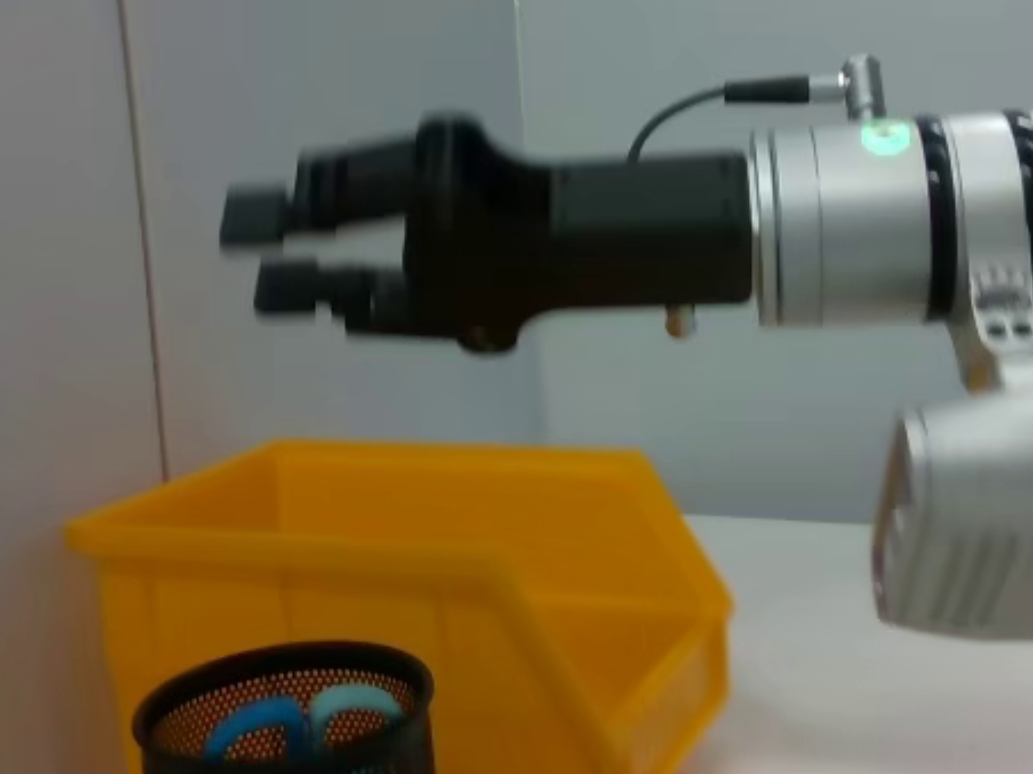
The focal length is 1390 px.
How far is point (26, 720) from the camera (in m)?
0.538
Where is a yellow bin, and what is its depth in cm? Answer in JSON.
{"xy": [449, 585], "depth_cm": 46.0}
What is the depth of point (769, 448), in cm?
93.1
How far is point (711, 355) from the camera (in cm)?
93.6
